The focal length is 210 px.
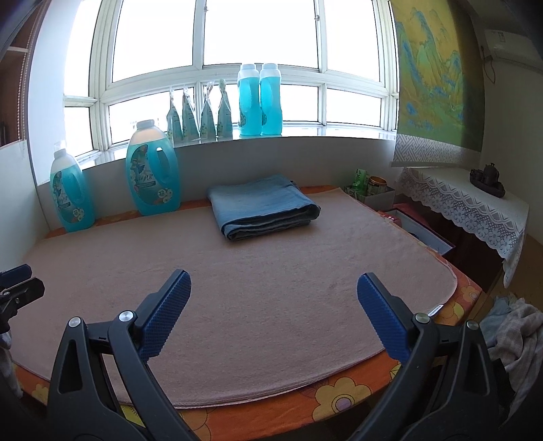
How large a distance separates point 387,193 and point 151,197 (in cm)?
83.5

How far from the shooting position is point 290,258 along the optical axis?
0.386 meters

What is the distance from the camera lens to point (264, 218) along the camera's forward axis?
0.468m

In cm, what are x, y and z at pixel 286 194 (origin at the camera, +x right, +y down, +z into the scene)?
(3.9, -5.6, 57.1)

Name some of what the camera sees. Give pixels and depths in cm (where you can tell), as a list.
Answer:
- mat (272, 305): 28.5 cm
- lace-covered side table (475, 210)

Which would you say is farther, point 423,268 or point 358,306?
point 423,268

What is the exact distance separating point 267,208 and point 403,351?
0.463m

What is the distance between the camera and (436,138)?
84.8 cm

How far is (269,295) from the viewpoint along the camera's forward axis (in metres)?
0.304

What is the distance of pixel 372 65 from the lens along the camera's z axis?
1.362 m

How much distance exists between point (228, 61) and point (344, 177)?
3.560 ft

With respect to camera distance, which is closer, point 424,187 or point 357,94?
point 424,187

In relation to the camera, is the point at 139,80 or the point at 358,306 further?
the point at 139,80

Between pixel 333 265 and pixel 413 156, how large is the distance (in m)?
0.844

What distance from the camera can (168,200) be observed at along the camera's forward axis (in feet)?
1.884

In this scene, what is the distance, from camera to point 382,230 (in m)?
0.474

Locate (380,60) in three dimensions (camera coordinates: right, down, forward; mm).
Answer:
(998, -1410, 1337)

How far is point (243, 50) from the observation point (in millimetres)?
1088
